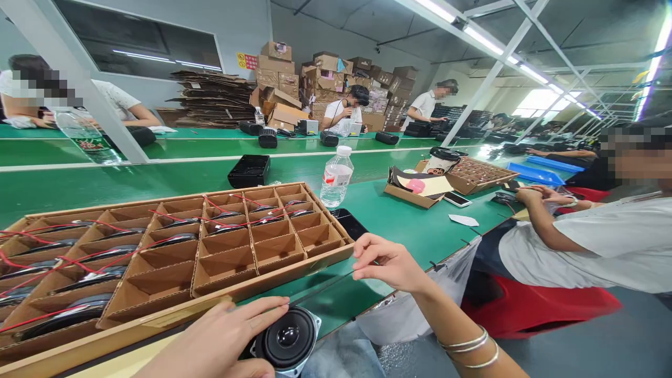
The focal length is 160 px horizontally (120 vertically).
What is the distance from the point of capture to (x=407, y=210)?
50.9 cm

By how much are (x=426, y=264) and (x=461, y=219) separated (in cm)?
26.9

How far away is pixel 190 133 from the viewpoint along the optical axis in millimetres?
1059

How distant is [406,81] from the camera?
3.876 metres

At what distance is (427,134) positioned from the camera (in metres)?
1.965

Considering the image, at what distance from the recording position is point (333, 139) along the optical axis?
1.095m

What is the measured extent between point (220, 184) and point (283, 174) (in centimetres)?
21.5

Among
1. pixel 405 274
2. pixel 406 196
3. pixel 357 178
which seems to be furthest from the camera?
pixel 357 178

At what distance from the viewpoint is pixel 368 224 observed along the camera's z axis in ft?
1.361

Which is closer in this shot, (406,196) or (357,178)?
(406,196)

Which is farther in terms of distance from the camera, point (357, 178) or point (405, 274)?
point (357, 178)

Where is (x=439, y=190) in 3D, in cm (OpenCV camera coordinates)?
(35.6, 0.4, 55.9)

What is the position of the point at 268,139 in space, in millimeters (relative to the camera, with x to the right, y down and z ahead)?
(-369, -367, 910)

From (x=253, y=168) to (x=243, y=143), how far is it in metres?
0.480

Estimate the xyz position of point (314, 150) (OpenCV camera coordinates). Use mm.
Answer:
(-180, -446, 1399)

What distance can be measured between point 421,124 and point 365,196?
1.925m

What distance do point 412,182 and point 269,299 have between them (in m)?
0.563

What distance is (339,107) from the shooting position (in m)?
1.668

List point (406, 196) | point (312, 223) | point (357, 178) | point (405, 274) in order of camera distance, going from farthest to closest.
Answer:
point (357, 178), point (406, 196), point (312, 223), point (405, 274)

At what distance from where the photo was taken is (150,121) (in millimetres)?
1112

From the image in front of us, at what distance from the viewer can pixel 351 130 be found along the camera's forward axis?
1465 millimetres

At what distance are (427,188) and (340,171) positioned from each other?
1.202ft
